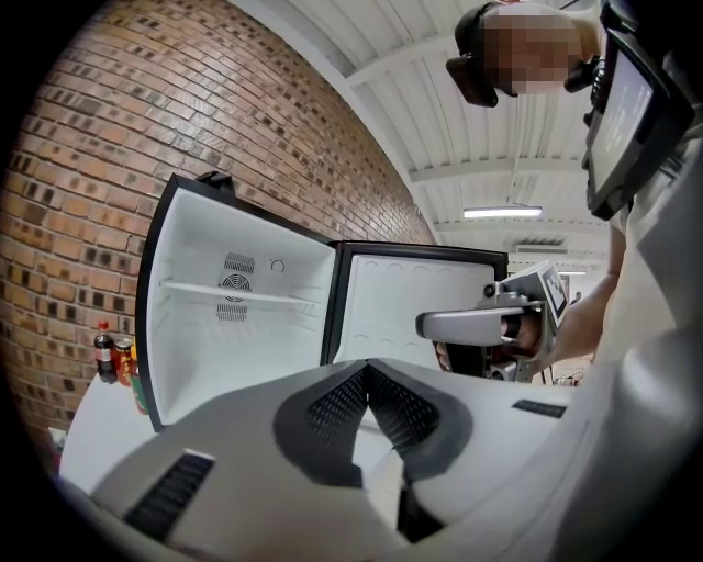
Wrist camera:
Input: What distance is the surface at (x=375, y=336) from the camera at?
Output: ~41.6 cm
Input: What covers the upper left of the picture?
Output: A brick wall
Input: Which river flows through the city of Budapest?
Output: The Danube flows through Budapest.
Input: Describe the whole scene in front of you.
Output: A small, empty fridge stands open on a white surface next to a brick wall, with a few bottles and a can beside it. My gripper's dark ribbed fingers are in the foreground. On the right, a person wearing headgear has a hand at another gripper-like device near the open door, under a white ceiling with lights.
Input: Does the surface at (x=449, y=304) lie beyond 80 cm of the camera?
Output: No
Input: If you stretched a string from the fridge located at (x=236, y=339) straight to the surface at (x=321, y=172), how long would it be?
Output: ~75.8 cm
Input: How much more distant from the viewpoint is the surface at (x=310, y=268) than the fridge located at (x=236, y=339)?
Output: ~17.3 cm
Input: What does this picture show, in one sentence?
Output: It shows a wrist-camera view of an open, empty mini fridge by a brick wall, with a person holding a device on the right.
